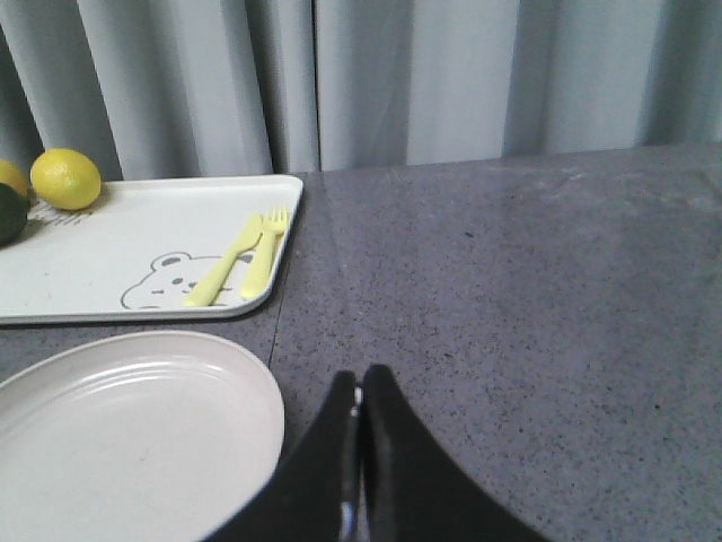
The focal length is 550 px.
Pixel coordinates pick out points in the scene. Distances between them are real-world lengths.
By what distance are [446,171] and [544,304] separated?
288 mm

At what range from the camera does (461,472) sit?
7.6cm

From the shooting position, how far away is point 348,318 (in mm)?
425

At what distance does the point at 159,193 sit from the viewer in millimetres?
654

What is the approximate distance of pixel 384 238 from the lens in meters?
0.533

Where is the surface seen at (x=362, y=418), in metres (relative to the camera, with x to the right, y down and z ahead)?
(0.001, 0.027, 0.092)

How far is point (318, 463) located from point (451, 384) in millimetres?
291

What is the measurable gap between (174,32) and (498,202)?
1.349 ft

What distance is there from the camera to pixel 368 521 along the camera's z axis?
3.74 inches

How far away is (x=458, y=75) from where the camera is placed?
655 millimetres

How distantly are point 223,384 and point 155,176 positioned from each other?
43.3cm

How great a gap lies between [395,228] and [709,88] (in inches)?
17.25

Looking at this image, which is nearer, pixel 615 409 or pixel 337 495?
pixel 337 495

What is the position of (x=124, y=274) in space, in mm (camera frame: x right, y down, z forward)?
(-207, 15, 497)

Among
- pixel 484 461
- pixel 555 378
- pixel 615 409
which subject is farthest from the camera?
pixel 555 378

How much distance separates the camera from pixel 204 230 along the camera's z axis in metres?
0.563

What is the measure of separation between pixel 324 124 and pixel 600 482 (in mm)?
504

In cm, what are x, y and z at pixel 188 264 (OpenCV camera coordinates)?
(-15.3, 0.6, 50.5)

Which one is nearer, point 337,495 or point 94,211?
point 337,495

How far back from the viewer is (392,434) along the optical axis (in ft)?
0.280

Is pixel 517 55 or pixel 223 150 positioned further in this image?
pixel 223 150

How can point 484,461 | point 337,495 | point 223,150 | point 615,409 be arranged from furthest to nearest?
point 223,150 > point 615,409 > point 484,461 > point 337,495

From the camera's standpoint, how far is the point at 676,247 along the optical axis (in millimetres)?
485
